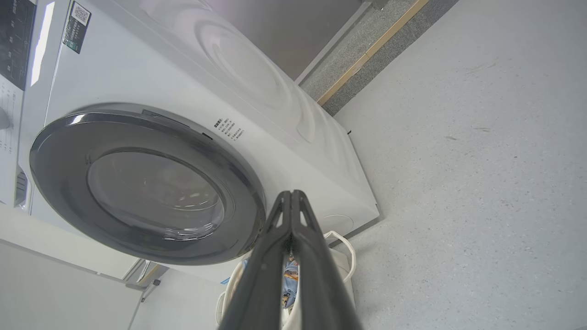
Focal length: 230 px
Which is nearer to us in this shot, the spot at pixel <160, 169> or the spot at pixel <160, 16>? the spot at pixel <160, 16>
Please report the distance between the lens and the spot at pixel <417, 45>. about 35.9 inches
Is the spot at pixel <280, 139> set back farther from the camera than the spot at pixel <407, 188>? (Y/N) N
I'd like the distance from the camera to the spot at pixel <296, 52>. about 48.8 inches
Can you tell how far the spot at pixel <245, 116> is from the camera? about 15.8 inches
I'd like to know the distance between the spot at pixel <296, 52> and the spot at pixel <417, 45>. about 23.8 inches
